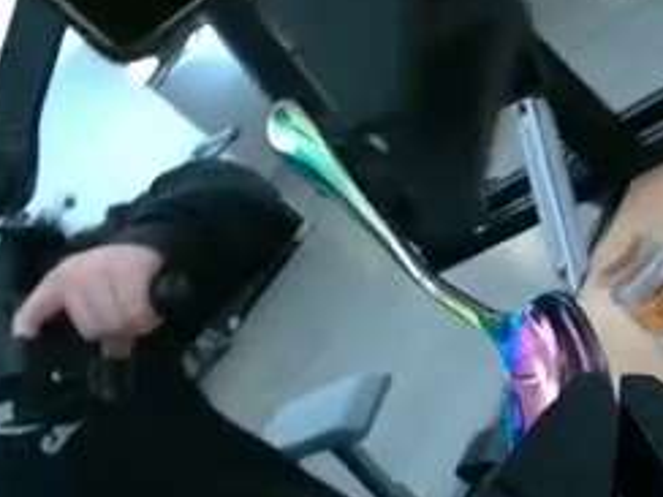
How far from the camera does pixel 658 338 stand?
42.5cm

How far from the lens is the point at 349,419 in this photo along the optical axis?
38.02 inches

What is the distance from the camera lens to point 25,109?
0.732 metres

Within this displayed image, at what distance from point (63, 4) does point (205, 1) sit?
34 millimetres

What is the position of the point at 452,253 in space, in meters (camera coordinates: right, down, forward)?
(0.114, 0.005, 0.812)

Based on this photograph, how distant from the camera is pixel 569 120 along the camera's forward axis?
1.948 feet

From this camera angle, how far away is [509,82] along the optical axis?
0.650 ft

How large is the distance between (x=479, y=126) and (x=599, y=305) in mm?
366

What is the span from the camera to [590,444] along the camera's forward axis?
0.260 feet

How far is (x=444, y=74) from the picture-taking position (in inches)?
7.71

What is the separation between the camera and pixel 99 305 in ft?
2.139

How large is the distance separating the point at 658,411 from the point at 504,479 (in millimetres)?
23

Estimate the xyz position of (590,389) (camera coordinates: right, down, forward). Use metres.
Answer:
(0.029, 0.016, 0.095)

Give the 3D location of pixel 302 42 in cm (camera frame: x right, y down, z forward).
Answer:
(-0.4, -3.6, 15.6)

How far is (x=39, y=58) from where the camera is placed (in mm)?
726
